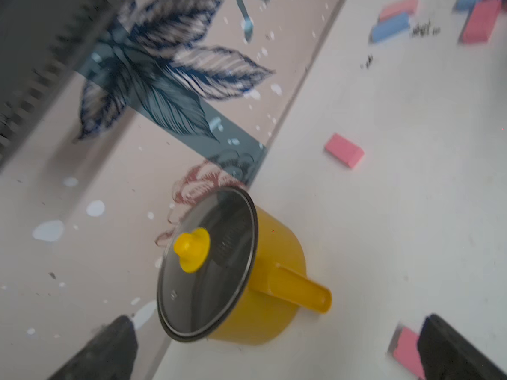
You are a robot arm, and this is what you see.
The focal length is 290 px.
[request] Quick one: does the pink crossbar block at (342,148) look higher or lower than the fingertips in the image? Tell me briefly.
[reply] The pink crossbar block at (342,148) is higher in the image.
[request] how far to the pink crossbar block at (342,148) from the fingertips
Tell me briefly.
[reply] My estimate: 36.2 cm.
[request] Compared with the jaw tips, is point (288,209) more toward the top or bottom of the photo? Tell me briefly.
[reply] Point (288,209) is closer to the top edge than the jaw tips.
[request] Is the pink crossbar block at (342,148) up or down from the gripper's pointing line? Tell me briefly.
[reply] You'd move down.
